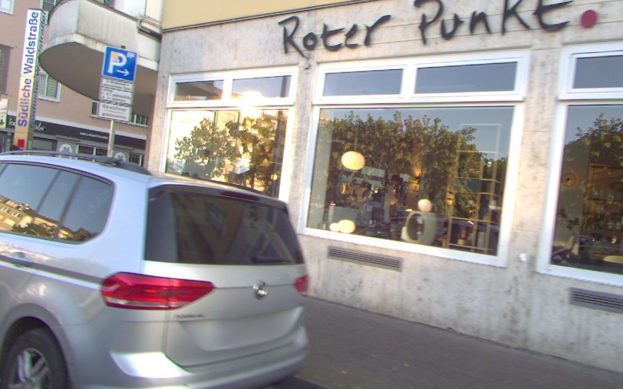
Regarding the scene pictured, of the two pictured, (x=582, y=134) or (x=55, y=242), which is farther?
(x=582, y=134)

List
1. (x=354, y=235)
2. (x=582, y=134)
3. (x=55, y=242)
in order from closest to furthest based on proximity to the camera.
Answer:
(x=55, y=242), (x=354, y=235), (x=582, y=134)

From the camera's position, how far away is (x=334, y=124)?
7.89m

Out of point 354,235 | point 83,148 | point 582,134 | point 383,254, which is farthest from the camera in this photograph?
point 83,148

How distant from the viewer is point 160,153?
9.68 m

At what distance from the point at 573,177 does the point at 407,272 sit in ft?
19.3

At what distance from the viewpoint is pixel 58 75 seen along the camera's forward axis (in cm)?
1200

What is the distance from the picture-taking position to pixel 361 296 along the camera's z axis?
657cm

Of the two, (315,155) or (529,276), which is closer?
(529,276)

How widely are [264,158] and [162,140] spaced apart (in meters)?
6.38

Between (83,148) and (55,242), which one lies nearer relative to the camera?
(55,242)

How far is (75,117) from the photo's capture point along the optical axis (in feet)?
82.6

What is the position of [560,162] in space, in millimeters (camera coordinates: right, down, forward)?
(2900, -368, 5213)

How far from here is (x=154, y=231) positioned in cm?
258

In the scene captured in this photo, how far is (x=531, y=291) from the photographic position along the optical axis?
5.22 metres

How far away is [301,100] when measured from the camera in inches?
299

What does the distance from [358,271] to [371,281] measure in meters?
0.25

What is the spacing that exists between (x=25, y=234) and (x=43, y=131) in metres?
24.2

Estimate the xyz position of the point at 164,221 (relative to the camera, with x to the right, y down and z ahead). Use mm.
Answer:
(-802, 147, 2706)

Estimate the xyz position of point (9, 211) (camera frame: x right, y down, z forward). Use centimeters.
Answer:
(-196, 12, 334)

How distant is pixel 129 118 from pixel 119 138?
2044 centimetres

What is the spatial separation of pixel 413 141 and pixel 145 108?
322 inches

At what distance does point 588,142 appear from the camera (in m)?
9.69
